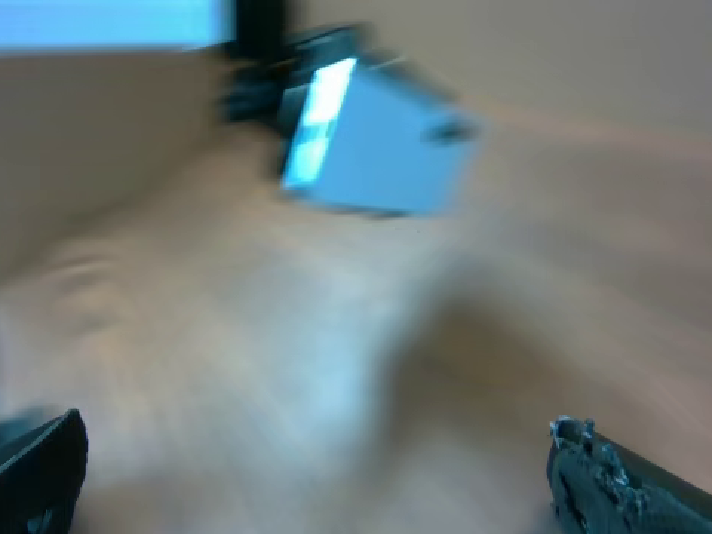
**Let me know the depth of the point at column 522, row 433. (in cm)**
37.8 centimeters from the camera.

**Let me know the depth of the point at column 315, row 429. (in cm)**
43.7 centimeters from the camera.

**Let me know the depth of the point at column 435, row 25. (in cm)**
74.0 centimeters from the camera.

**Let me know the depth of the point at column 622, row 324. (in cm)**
41.6 centimeters from the camera.

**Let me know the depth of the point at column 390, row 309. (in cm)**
51.0 centimeters from the camera.

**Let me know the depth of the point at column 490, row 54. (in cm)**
70.2 centimeters from the camera.

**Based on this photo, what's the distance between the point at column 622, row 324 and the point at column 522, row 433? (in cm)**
My estimate is 12.9 centimeters.

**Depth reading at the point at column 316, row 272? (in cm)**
The depth is 59.2 centimeters.

